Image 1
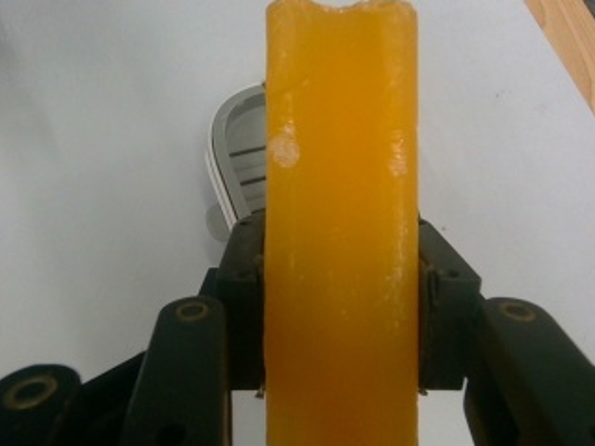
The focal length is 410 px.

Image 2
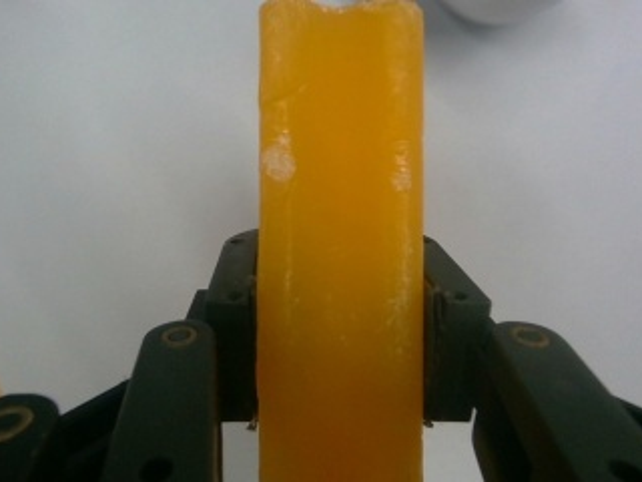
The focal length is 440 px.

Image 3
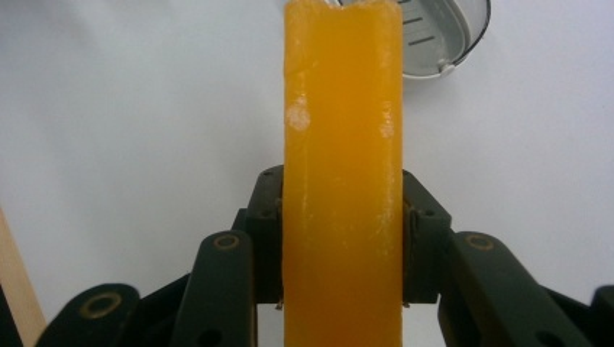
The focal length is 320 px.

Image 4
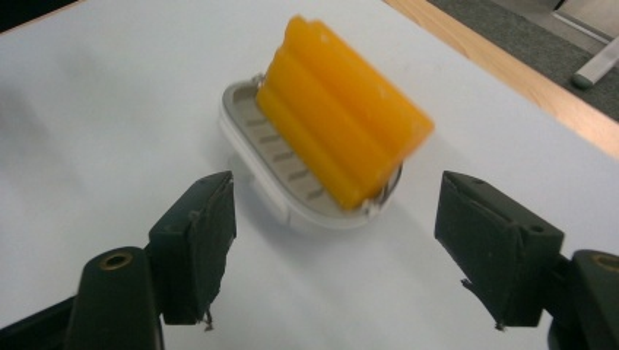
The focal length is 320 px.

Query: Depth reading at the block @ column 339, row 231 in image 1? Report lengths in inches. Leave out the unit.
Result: 3.1
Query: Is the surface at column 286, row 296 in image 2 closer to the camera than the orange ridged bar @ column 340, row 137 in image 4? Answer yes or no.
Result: Yes.
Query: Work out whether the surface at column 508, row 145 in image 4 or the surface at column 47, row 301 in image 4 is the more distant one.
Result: surface at column 508, row 145 in image 4
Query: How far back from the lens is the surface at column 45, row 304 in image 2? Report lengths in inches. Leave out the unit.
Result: 7.5
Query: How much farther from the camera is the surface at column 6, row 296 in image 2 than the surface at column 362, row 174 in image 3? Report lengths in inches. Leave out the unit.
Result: 4.4
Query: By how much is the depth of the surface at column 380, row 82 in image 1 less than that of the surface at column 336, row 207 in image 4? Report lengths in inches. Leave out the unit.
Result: 4.8
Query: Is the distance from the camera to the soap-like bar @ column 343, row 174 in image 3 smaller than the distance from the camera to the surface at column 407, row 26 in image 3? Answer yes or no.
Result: Yes.
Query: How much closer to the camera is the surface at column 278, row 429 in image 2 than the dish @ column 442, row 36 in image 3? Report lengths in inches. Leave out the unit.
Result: 5.1
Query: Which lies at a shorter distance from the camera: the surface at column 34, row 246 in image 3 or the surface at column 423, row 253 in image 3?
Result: surface at column 423, row 253 in image 3
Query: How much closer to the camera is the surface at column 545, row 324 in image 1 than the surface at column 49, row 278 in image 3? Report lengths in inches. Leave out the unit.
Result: 5.6
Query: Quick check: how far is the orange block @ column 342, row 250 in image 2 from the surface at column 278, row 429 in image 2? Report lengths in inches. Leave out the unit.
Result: 1.4
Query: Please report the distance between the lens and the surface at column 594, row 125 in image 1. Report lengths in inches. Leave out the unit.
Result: 10.5
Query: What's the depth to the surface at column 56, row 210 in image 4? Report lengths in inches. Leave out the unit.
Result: 9.2
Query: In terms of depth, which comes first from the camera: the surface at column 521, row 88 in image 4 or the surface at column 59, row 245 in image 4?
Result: surface at column 59, row 245 in image 4
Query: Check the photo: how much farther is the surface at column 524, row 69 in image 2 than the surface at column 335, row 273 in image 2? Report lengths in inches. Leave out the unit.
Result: 5.6
